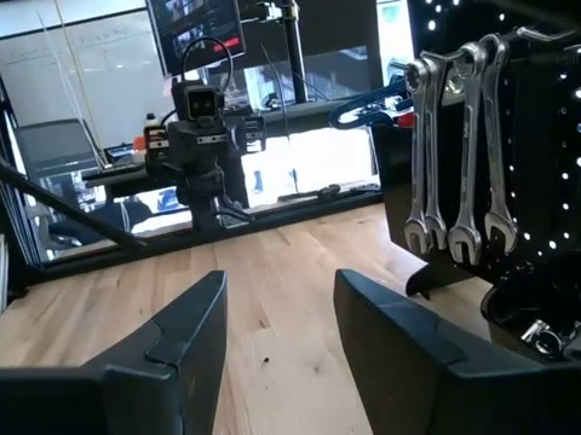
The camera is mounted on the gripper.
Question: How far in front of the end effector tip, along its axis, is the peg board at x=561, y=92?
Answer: Approx. 12.7 cm.

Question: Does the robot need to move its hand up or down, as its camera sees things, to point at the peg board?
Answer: Up.

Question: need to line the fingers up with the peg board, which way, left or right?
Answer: Right.

